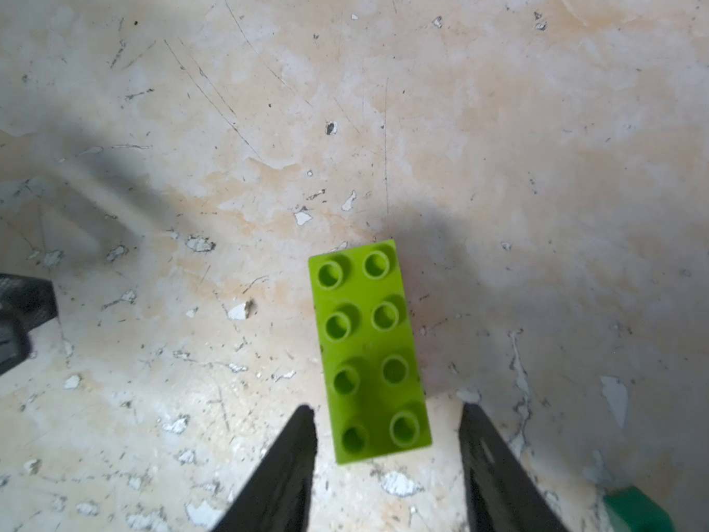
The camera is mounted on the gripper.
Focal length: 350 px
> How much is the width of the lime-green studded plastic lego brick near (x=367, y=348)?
about 3.0 cm
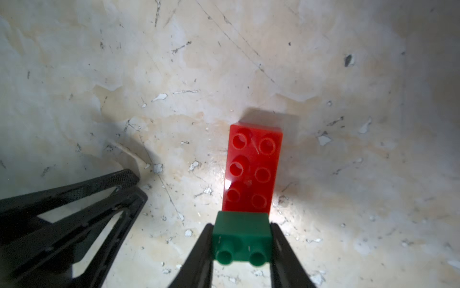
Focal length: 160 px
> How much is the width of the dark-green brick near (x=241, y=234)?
about 2.9 cm
